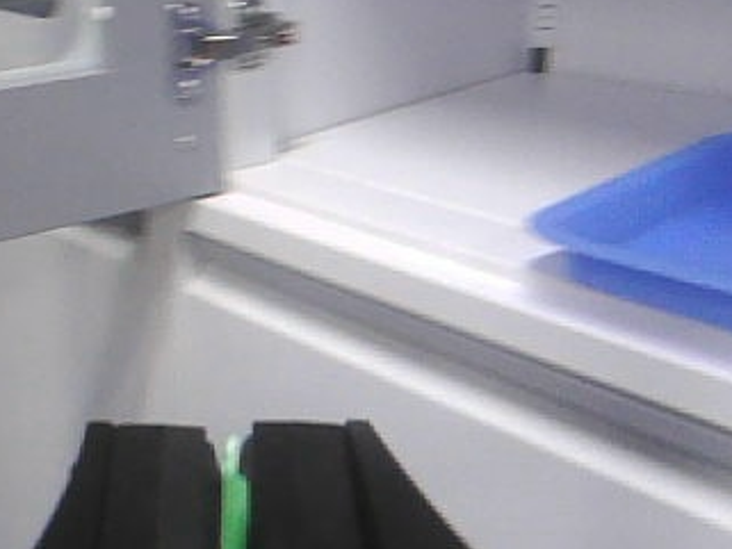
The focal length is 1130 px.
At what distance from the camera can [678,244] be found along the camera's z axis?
659 millimetres

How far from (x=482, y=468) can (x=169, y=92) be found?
293 millimetres

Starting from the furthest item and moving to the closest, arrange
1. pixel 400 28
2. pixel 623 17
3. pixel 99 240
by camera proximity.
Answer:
1. pixel 623 17
2. pixel 400 28
3. pixel 99 240

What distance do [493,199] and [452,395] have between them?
15.5 centimetres

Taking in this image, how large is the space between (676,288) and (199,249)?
0.33 metres

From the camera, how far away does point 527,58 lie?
3.480 feet

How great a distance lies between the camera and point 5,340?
0.93 metres

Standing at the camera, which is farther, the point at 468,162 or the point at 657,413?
the point at 468,162

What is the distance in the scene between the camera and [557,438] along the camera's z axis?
23.79 inches

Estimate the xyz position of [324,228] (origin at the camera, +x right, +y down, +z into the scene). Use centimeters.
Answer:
(-2.5, -2.8, 69.6)

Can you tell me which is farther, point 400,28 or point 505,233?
point 400,28

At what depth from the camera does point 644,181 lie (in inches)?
26.55

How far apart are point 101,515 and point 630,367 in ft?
1.62

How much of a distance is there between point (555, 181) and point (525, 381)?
0.666 feet

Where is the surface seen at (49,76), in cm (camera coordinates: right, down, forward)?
(-18.4, -11.6, 63.8)

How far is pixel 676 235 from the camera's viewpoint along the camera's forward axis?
2.195ft

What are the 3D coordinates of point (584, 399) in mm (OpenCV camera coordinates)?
(109, 63, 593)

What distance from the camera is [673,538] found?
0.57 metres

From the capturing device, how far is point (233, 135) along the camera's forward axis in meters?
0.76

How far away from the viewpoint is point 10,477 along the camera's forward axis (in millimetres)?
983

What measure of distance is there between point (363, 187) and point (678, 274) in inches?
10.63

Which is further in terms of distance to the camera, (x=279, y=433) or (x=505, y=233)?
(x=505, y=233)

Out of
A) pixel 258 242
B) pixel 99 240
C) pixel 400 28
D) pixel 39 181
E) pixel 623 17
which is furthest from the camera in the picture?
pixel 623 17
